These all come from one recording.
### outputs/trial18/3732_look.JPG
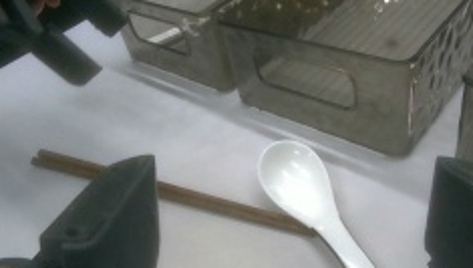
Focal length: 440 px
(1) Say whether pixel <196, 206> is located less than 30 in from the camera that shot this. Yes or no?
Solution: yes
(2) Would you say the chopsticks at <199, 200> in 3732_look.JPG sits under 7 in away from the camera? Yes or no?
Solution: no
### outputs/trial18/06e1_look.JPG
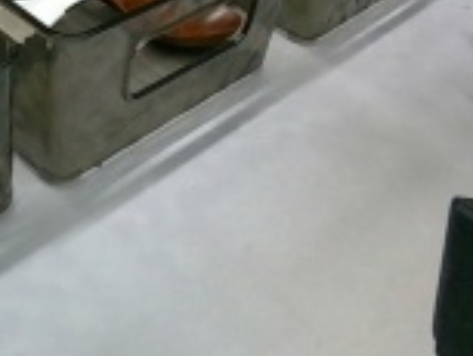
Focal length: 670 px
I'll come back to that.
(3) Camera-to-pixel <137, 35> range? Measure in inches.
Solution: 10.0 in
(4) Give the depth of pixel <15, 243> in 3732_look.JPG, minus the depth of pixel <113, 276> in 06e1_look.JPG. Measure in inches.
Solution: 2.2 in
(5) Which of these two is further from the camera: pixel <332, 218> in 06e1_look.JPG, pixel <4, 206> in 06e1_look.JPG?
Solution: pixel <332, 218> in 06e1_look.JPG
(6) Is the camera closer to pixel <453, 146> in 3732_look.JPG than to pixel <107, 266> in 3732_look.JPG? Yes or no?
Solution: no
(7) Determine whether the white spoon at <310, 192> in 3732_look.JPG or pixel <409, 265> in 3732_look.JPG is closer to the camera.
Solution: pixel <409, 265> in 3732_look.JPG
